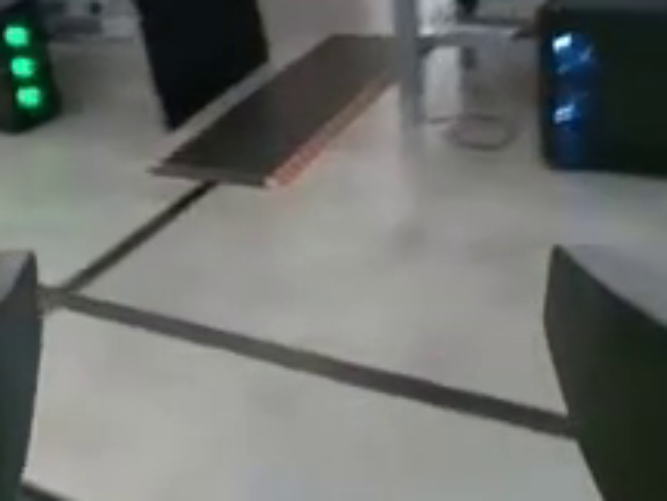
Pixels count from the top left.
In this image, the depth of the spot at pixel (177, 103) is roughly 3363 millimeters.
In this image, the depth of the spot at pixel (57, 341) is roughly 2419 millimeters.
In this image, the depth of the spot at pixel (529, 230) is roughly 2749 millimeters.
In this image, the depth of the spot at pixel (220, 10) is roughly 3511 millimeters.
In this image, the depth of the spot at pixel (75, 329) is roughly 2469 millimeters.
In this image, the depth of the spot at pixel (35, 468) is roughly 2010 millimeters.
